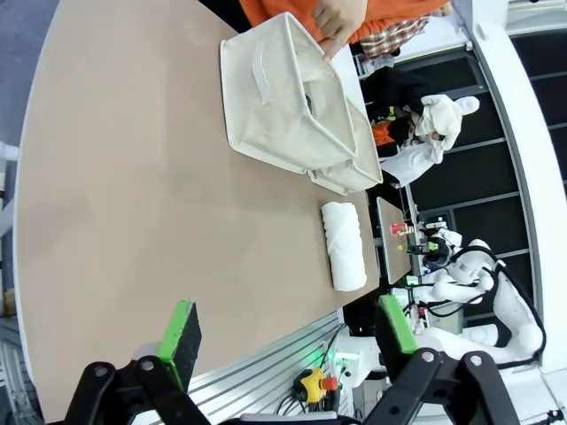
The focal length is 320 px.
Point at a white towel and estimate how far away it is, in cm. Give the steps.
Pixel: (343, 245)
Edges: (337, 202), (351, 291)
Size in the image = sqrt((351 - 337)**2 + (291 - 202)**2) = 90 px
Physical size ~ 20.9 cm
Distance from the camera = focal length * physical size / size in the image = 320 * 20.9 / 90 = 74.3 cm
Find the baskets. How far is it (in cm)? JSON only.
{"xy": [275, 98], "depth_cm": 45.3}
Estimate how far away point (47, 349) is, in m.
0.197
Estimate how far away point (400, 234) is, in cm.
233.5
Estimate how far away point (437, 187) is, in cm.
420.2
